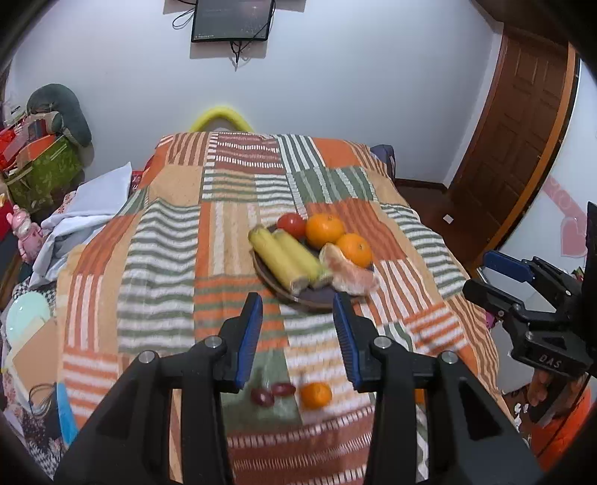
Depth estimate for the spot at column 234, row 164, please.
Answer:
The spot at column 234, row 164 sits about 516 millimetres away.
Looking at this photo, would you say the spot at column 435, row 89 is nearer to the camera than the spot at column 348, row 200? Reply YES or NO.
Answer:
NO
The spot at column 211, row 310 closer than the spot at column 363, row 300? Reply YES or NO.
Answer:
YES
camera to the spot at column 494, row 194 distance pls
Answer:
It's roughly 1401 millimetres from the lens.
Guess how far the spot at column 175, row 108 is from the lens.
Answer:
The spot at column 175, row 108 sits about 1002 millimetres away.
